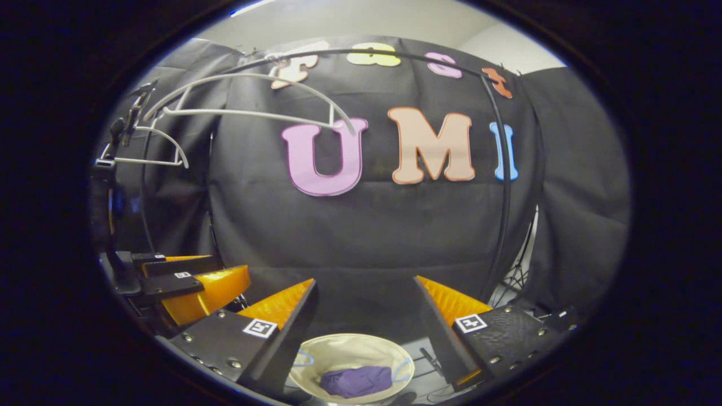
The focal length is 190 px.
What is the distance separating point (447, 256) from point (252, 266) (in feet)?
2.398

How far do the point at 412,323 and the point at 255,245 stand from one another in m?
0.738

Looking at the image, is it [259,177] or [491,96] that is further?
[259,177]

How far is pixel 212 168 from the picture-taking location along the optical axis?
1.659 ft

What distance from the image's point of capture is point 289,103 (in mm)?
542

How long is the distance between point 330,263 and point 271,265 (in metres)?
0.228

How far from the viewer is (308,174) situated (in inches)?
23.11

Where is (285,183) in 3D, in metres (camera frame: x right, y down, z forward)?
(-0.265, -0.094, 0.579)

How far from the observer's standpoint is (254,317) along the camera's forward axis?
73 millimetres

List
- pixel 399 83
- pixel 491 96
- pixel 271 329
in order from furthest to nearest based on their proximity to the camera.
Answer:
pixel 399 83
pixel 491 96
pixel 271 329

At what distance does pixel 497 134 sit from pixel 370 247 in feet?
2.535

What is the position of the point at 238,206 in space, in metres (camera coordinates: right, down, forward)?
(-0.426, -0.003, 0.521)

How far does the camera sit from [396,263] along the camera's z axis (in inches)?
23.59

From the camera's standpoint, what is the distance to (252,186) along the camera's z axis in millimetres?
539

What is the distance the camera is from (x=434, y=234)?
60.6 centimetres

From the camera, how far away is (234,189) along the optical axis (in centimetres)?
51.3

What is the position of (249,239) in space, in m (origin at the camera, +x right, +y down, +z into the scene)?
(-0.403, 0.129, 0.545)

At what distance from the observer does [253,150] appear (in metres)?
0.533

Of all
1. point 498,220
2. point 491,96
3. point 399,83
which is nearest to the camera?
point 491,96

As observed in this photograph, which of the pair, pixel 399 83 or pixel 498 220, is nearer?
pixel 399 83

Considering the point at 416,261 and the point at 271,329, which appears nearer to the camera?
the point at 271,329

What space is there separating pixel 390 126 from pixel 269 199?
507 millimetres

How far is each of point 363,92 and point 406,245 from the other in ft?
2.157
